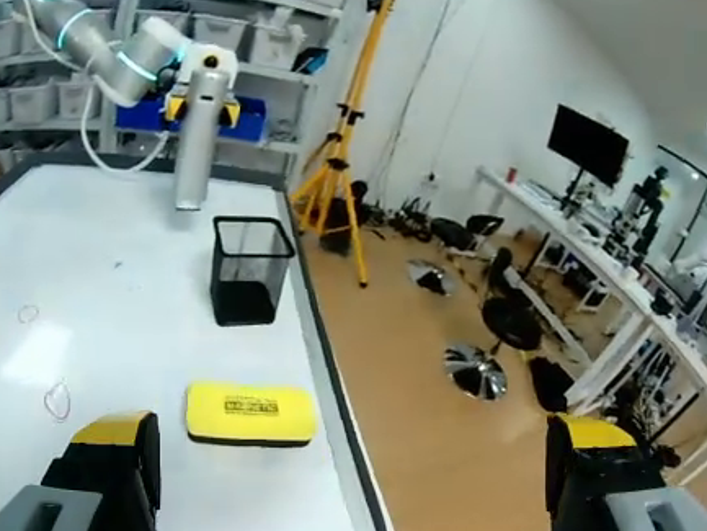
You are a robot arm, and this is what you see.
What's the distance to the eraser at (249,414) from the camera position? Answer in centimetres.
25

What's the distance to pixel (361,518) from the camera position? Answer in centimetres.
23

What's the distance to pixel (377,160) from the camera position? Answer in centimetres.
265

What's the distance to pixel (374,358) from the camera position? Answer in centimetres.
150

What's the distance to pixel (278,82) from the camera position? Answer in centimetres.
201

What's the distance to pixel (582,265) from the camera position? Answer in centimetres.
283

